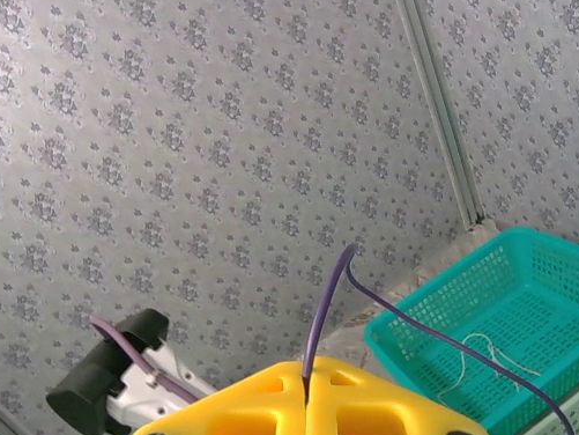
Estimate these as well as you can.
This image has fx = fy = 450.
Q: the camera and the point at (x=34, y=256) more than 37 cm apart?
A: Yes.
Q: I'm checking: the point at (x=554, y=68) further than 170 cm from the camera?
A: No.
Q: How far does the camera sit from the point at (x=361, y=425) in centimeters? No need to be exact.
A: Approximately 7 cm.
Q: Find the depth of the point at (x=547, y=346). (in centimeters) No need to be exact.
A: Approximately 68 cm.
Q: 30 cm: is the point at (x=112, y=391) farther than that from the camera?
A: Yes.
